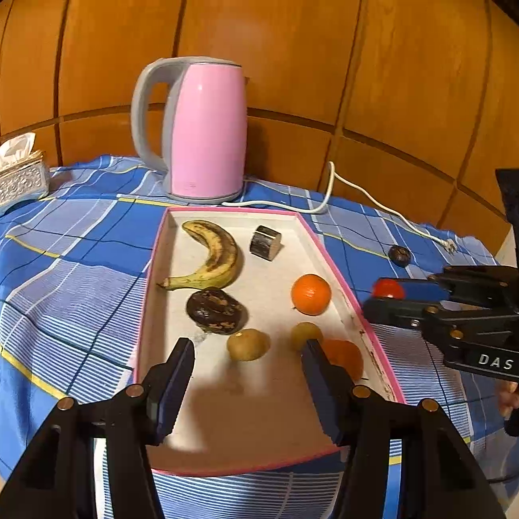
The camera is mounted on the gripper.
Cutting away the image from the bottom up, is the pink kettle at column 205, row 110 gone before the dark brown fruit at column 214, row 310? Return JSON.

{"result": "no"}

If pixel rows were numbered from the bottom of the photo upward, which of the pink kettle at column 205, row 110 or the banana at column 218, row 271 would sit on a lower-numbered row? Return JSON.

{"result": "the banana"}

